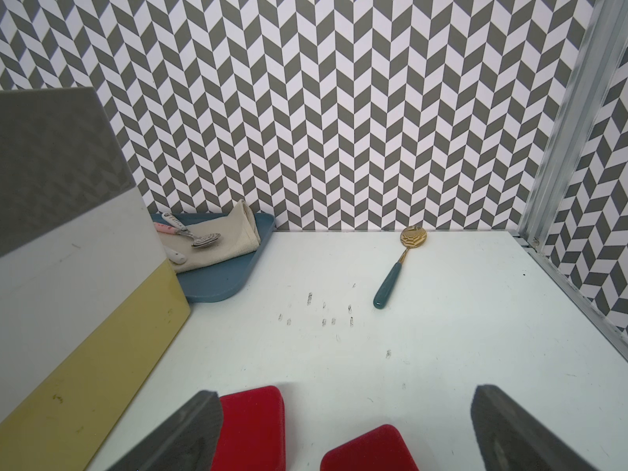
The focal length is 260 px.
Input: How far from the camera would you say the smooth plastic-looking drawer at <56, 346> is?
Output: 6.8 inches.
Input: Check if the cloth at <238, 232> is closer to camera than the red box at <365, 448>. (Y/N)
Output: N.
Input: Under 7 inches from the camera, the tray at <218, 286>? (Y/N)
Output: N.
